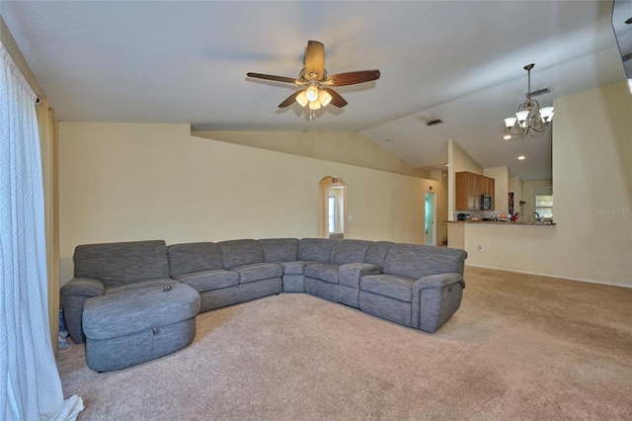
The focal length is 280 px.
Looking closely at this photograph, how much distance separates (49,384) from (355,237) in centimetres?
597

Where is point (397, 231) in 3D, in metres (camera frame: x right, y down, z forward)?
(2.42, 0.63, 8.30)

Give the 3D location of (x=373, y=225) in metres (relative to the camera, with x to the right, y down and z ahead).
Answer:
(1.56, 0.41, 7.55)

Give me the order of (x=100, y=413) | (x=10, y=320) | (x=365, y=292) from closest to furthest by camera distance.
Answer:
1. (x=10, y=320)
2. (x=100, y=413)
3. (x=365, y=292)

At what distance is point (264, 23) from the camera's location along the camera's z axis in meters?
2.22

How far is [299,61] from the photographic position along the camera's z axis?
2.92 metres

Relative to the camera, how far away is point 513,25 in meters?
2.74

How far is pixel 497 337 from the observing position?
9.21 feet

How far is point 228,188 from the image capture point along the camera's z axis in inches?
193

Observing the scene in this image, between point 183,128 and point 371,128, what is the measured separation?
454 centimetres

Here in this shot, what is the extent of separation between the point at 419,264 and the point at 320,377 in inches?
77.3

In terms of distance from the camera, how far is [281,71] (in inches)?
123

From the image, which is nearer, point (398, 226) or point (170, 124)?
point (170, 124)

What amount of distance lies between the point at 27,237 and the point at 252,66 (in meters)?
2.32

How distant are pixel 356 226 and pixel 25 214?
19.9ft

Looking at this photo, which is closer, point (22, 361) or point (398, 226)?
point (22, 361)

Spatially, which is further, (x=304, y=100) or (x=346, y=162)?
(x=346, y=162)

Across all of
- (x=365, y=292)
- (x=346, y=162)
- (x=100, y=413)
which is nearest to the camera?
(x=100, y=413)

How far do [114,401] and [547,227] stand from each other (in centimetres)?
685

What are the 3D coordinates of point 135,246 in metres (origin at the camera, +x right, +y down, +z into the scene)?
(-2.31, 0.46, 3.58)

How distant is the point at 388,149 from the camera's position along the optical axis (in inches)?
325

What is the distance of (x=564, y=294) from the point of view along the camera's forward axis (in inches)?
168

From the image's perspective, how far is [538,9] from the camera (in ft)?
8.27
